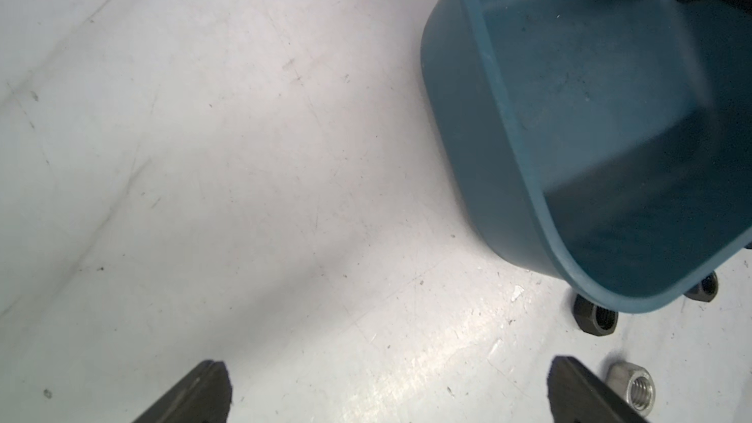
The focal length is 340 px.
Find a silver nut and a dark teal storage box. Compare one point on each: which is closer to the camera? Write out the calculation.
Silver nut: pixel (628, 378), depth ~ 19.5 cm
Dark teal storage box: pixel (641, 122), depth ~ 23.2 cm
Compare the depths: 19.5 < 23.2
Answer: silver nut
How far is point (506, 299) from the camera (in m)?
0.184
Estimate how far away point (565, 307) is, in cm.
19.7
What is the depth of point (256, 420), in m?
0.138
